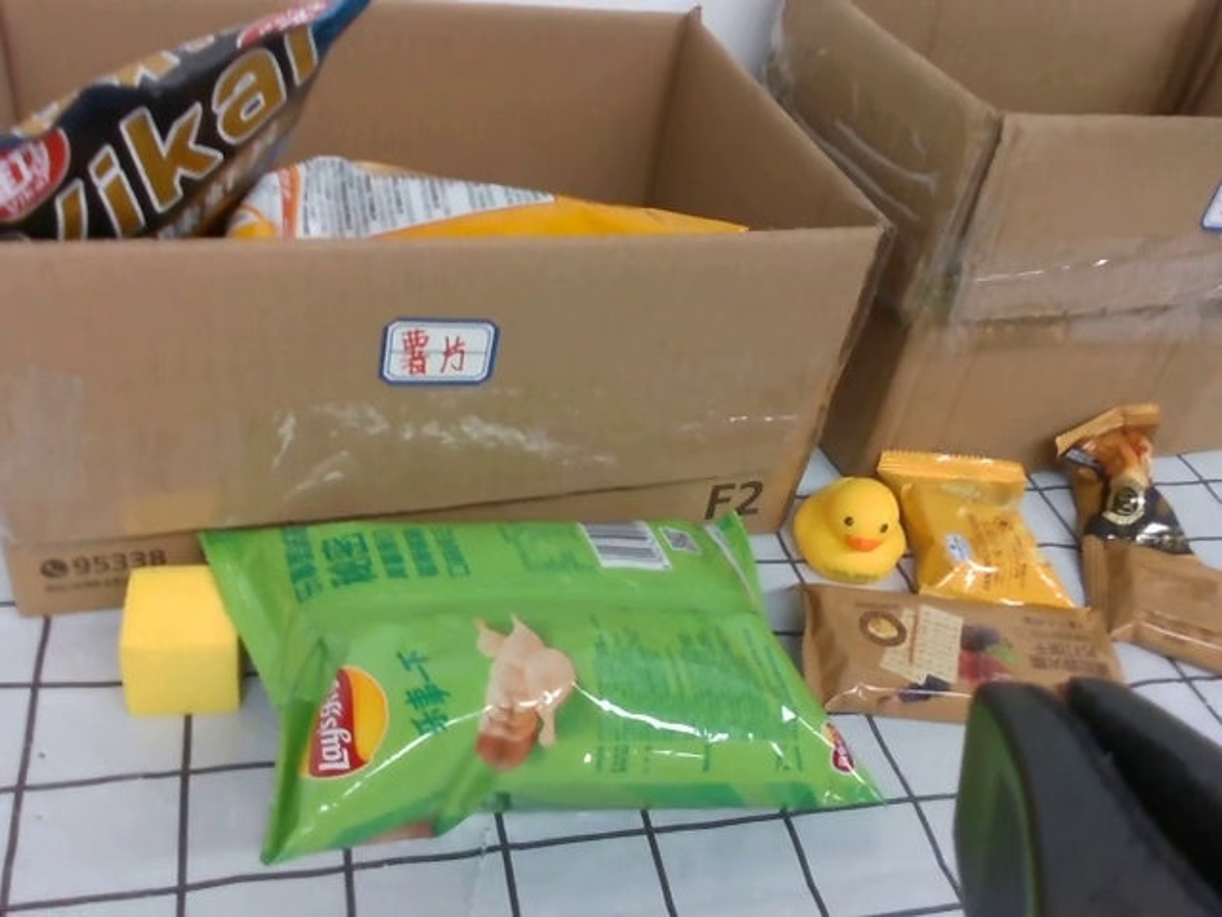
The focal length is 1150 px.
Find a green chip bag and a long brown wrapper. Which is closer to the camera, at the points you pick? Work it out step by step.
Green chip bag: pixel (455, 669), depth ≈ 34.5 cm
Long brown wrapper: pixel (884, 654), depth ≈ 44.6 cm
Compare the depths: 34.5 < 44.6
Closer: green chip bag
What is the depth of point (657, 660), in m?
0.376
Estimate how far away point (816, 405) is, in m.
0.466
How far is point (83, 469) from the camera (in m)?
0.370
